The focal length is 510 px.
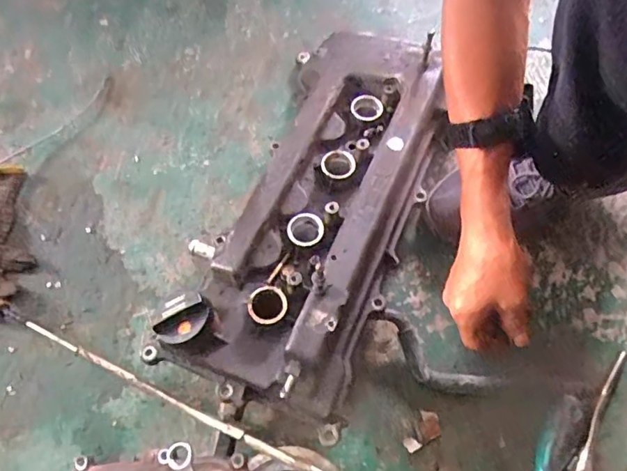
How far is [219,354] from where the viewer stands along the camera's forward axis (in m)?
0.476

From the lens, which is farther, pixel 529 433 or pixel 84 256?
pixel 84 256

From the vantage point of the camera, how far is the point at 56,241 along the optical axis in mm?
595

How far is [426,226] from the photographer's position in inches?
23.34

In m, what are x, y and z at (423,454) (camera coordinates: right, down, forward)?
(0.109, 0.218, 0.509)

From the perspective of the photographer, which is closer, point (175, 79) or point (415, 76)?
point (415, 76)

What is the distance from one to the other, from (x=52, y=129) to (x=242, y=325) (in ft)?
1.244

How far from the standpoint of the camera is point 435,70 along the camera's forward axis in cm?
58.9

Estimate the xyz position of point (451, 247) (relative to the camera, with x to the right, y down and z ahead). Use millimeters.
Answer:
(158, 14, 582)

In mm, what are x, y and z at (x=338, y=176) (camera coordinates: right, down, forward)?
(27, -63, 549)

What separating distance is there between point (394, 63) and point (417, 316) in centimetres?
29.5

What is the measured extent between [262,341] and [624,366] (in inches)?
14.98

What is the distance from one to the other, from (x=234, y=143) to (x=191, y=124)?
0.209 ft

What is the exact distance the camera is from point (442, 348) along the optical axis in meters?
0.558

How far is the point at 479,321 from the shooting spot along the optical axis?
1.470 feet

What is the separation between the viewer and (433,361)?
1.800 feet

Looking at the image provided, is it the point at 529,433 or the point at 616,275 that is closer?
the point at 529,433

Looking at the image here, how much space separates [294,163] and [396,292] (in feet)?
0.605

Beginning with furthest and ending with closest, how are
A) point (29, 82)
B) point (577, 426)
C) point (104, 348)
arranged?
1. point (29, 82)
2. point (104, 348)
3. point (577, 426)

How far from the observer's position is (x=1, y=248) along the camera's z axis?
0.578 m

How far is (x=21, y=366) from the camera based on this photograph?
1.833ft

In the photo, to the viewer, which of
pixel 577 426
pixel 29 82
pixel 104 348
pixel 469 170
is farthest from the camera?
pixel 29 82

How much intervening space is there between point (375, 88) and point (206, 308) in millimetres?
320
